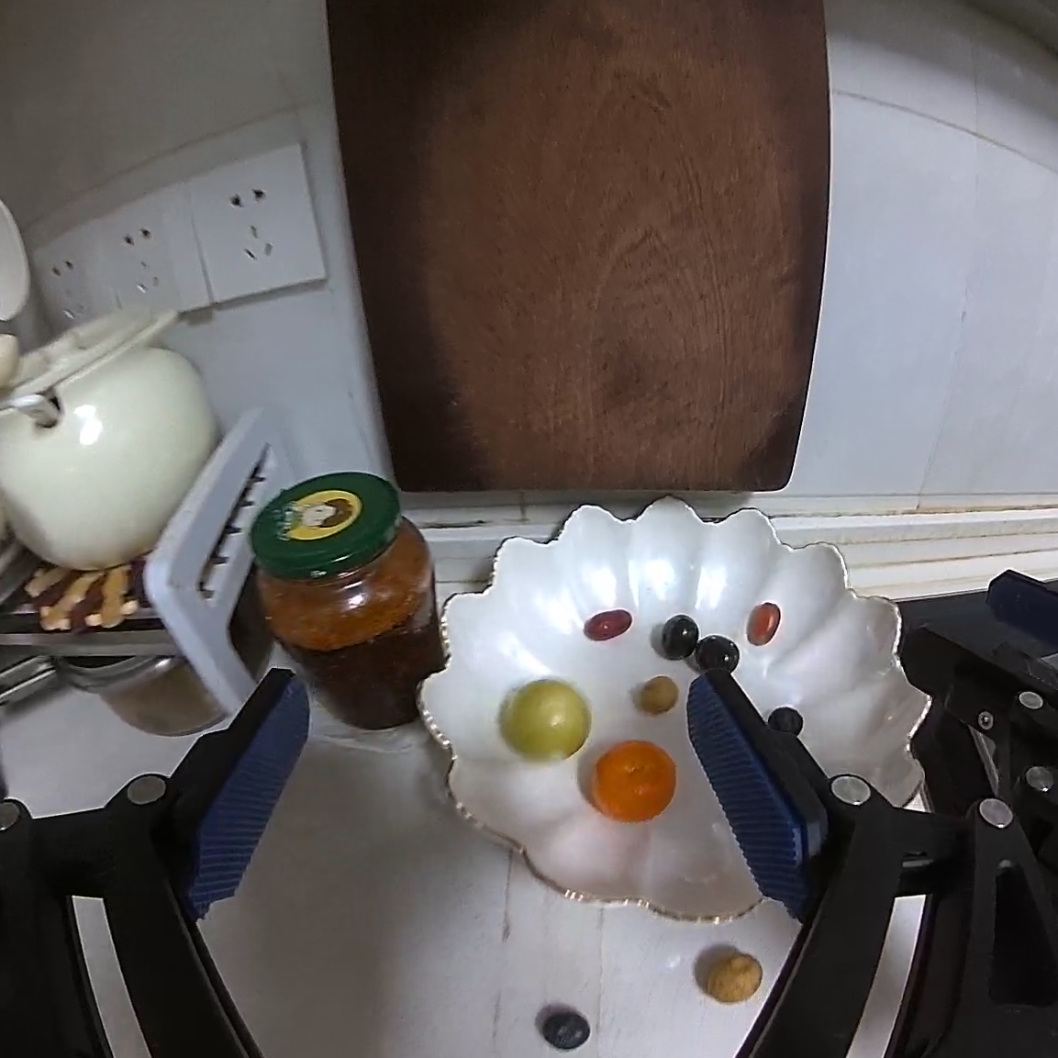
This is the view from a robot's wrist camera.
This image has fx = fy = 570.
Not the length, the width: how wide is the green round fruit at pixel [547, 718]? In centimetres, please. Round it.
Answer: About 5 cm, judging by the image.
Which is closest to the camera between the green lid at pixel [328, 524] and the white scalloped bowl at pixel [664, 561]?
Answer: The closer one is the green lid.
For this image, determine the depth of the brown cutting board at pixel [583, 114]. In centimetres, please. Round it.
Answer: Somewhere near 23 cm.
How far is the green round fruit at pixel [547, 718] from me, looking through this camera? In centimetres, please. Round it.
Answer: Roughly 29 cm.
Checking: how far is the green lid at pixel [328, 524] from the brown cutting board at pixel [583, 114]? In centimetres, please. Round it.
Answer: 25 cm or so.
